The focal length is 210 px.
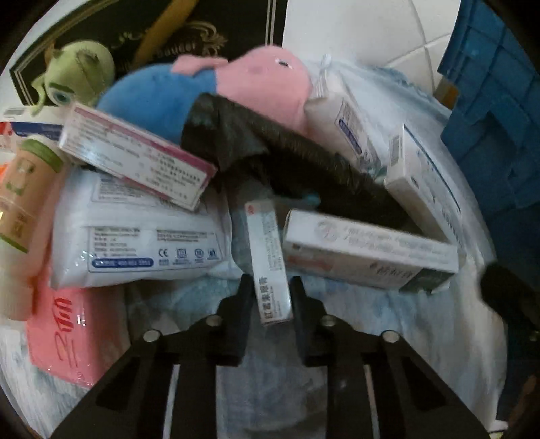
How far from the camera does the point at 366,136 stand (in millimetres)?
123

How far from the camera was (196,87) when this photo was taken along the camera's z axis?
0.102m

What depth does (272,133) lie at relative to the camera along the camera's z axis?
8.7cm

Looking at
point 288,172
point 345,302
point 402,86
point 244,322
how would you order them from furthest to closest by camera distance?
point 402,86
point 345,302
point 288,172
point 244,322

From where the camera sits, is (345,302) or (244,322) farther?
(345,302)

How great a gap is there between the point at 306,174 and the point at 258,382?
0.123m

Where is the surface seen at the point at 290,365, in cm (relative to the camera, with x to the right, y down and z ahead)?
(1.3, 8.3, 10.6)

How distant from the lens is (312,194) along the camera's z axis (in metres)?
0.114

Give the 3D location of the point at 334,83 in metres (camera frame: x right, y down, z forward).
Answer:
(0.041, -0.090, 0.102)

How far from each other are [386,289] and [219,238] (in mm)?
121

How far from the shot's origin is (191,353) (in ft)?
0.192

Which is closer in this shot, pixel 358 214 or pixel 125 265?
pixel 125 265

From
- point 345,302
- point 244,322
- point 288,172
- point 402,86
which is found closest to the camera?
point 244,322

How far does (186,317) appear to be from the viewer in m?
0.115

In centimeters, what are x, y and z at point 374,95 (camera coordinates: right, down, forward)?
(17.5, -22.0, 26.0)

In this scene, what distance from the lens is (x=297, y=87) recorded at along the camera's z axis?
4.23 inches

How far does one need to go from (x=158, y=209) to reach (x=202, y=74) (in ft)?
0.303

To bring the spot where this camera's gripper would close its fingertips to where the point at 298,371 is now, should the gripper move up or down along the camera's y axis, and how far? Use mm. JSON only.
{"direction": "down", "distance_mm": 53}

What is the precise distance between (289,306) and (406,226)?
0.100 m

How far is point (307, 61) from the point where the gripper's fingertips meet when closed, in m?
0.408

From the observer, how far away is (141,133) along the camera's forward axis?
8.4 cm

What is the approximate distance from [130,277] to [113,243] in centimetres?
1.9

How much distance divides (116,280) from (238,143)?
87 mm

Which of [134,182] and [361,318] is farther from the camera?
[361,318]

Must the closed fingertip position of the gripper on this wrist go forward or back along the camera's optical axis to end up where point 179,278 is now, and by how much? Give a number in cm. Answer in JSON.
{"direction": "back", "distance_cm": 2.5}

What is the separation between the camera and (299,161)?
96 mm

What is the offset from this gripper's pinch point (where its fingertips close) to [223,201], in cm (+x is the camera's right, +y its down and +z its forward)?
(-3.0, -5.3, 0.5)
